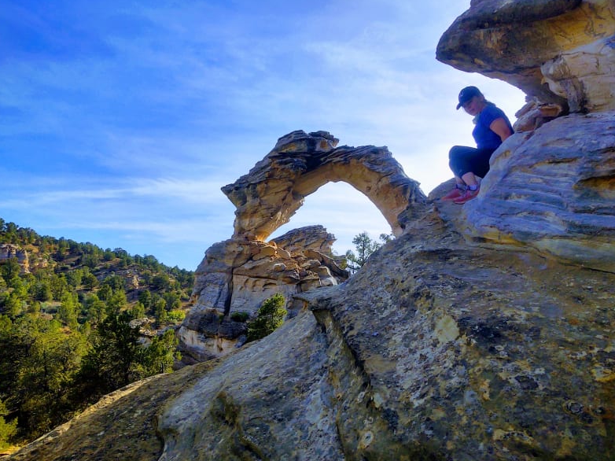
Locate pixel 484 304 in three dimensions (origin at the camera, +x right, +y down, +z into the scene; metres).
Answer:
(1.72, 0.73, 3.58)

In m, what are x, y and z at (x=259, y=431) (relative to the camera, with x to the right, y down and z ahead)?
(-0.50, 2.09, 3.82)

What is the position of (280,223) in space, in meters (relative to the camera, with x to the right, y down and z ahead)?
(-2.37, -0.58, 32.13)

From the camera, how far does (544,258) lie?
4054 millimetres

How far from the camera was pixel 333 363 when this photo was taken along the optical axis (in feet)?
14.1

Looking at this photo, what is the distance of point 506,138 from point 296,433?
602 centimetres

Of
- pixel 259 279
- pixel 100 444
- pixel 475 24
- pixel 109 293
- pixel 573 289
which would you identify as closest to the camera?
pixel 573 289

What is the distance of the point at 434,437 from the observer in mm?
2670

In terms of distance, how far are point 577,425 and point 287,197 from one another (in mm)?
28346

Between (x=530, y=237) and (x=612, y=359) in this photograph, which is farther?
(x=530, y=237)

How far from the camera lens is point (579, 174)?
14.4 ft

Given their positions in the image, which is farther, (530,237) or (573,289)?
(530,237)

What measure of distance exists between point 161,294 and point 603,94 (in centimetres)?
8042

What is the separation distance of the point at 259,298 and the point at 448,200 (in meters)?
25.8

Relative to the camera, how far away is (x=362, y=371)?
3.68 meters

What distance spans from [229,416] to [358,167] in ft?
77.8

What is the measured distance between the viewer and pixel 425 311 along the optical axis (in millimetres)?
3910

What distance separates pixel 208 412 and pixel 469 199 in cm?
522

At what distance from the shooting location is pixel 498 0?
288 inches

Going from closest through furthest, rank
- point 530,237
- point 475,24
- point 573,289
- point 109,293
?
point 573,289
point 530,237
point 475,24
point 109,293

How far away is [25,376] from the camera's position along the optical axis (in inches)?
1026

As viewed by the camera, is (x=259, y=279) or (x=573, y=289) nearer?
(x=573, y=289)

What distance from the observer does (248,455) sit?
3.71m
